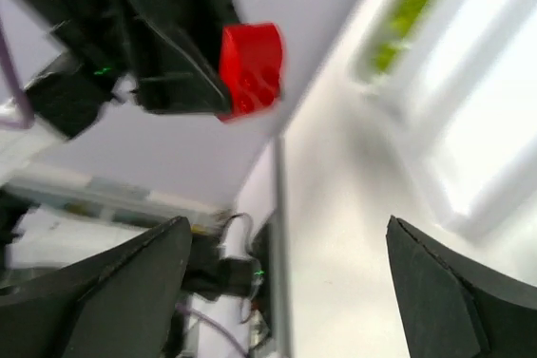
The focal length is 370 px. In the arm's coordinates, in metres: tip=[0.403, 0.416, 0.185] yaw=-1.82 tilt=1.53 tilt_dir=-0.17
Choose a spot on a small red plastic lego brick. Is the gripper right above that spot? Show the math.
Small red plastic lego brick: pixel (252, 47)
Spot straight below the gripper: (524, 292)
Gap right in the image ≈ -0.016 m
Gap up in the image ≈ 0.118 m
Image right, in the arm's axes = (cos(yaw), sin(yaw)) = (cos(-1.82), sin(-1.82)) = (-0.247, -0.969)
Image up, in the arm's axes = (-sin(yaw), cos(yaw)) = (0.969, -0.247)
Move = gap right × image right + gap up × image up = -0.016 × (-0.247, -0.969) + 0.118 × (0.969, -0.247) = (0.118, -0.014) m
Target = tip + move = (0.403, 0.416) + (0.118, -0.014) = (0.521, 0.402) m
Distance to move = √(0.118² + (-0.014)²) = 0.119 m
Lined up (within 0.02 m)? 0.119 ≥ 0.02, so no
